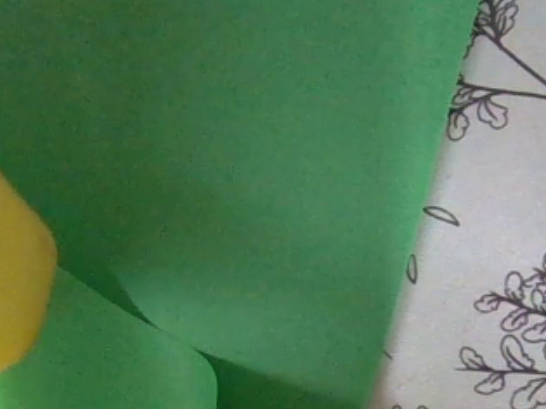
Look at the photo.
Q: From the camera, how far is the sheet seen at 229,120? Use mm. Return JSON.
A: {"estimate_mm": 104}
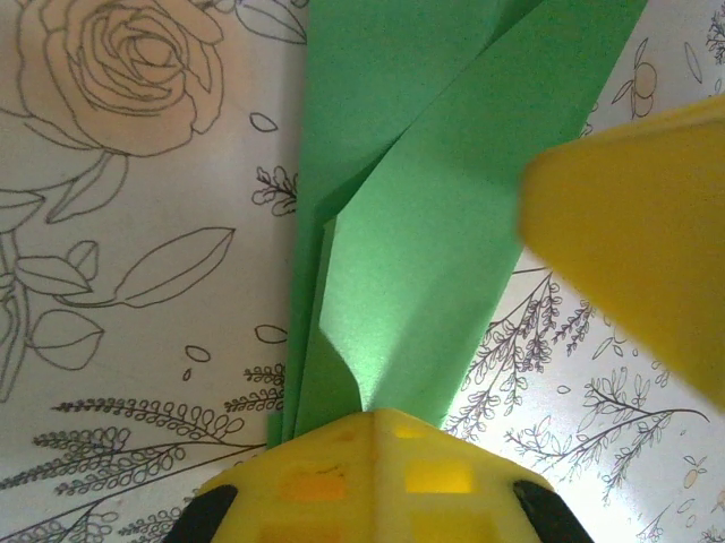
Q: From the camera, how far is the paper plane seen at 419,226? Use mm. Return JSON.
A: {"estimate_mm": 88}
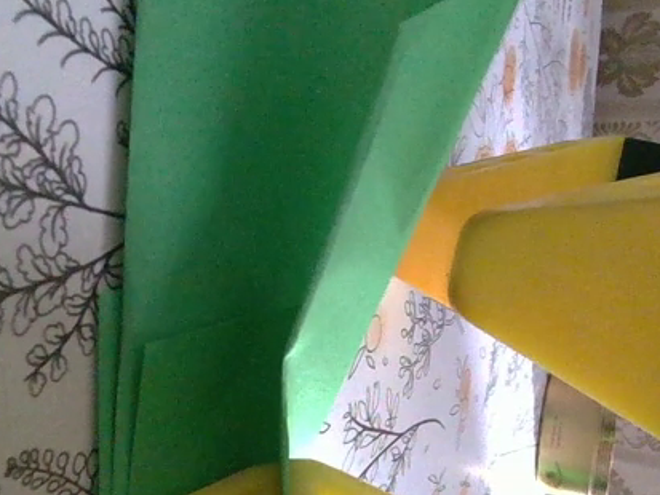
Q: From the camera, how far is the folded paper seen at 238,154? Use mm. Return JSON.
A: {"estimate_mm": 83}
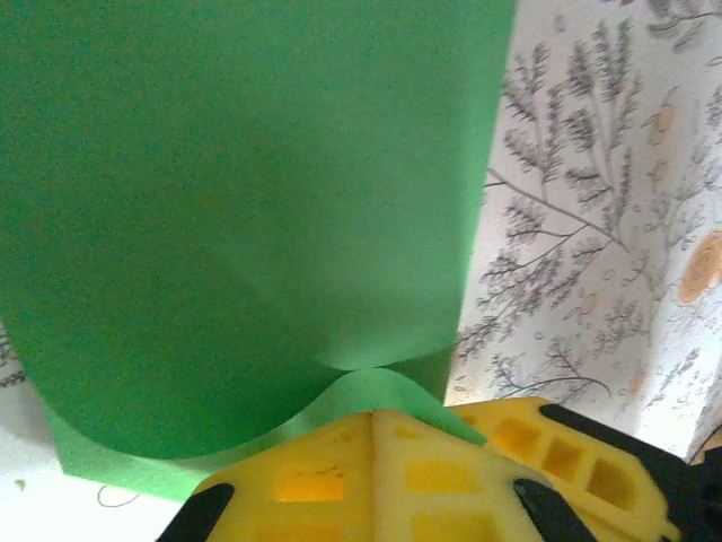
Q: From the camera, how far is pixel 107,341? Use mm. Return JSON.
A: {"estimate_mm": 78}
